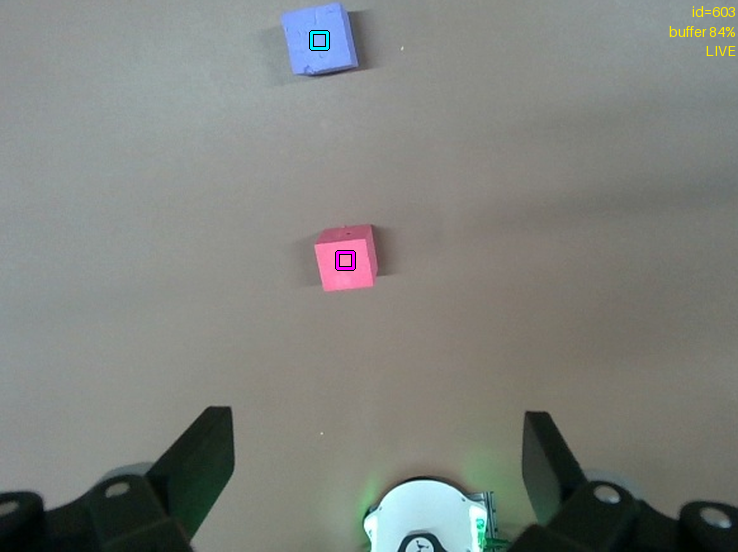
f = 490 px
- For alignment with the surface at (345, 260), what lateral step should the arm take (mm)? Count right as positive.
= -64
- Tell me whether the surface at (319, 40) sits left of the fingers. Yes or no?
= yes
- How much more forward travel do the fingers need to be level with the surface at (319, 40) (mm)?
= 349
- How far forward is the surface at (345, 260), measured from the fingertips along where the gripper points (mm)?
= 403
